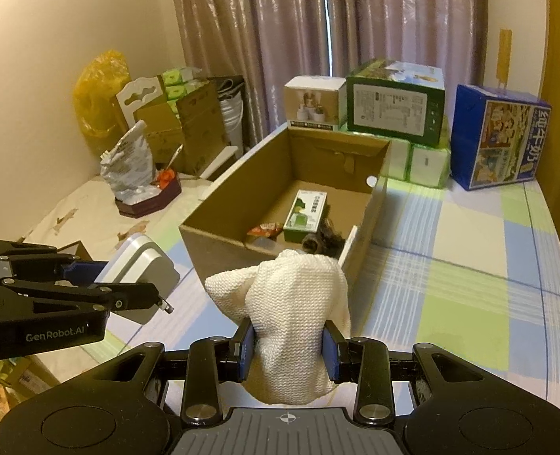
From the lens, the point at (507, 262) is about 41.1 cm away.
The photo places the white knitted cloth at (296, 318) at a depth of 12.2 cm.
Out of the point at (150, 369) and the point at (368, 294), closest to the camera is the point at (150, 369).
Seen from the camera, of the point at (442, 343) and the point at (371, 55) the further one is the point at (371, 55).
Relative to the camera, the point at (34, 223) sits at a depth of 121.1 cm.
From the point at (442, 343) to the white knitted cloth at (296, 318) it is 31.3 cm.
The distance between the lens and the point at (123, 237) is 103.6 cm.
